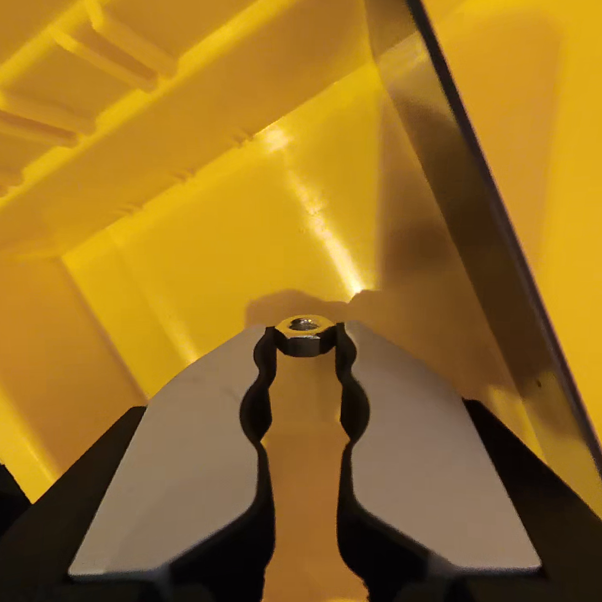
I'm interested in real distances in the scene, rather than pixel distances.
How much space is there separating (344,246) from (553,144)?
68mm

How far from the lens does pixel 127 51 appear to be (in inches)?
3.50

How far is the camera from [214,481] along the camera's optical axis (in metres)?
0.074

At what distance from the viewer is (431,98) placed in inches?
3.19

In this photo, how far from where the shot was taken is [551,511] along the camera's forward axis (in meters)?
0.068

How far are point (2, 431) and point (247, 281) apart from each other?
8.8 cm

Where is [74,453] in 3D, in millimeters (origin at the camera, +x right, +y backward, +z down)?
(-73, -139, 50)

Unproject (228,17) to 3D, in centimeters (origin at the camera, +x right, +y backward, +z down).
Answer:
(-1.5, -9.9, -5.6)

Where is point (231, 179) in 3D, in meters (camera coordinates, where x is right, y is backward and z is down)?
(-0.023, -0.155, -0.039)

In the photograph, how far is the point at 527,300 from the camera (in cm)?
7.3

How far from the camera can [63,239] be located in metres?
0.157

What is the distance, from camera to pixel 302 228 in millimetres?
154

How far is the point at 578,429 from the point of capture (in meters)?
0.077

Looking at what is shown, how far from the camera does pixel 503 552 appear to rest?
0.061m
